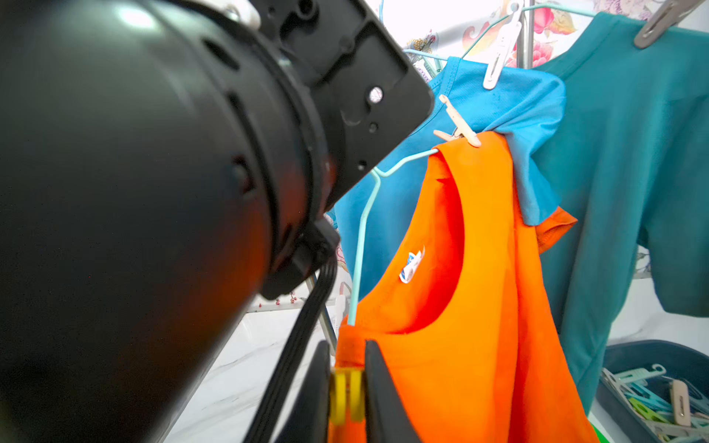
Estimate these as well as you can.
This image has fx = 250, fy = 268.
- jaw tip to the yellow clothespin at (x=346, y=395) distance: 0.5 in
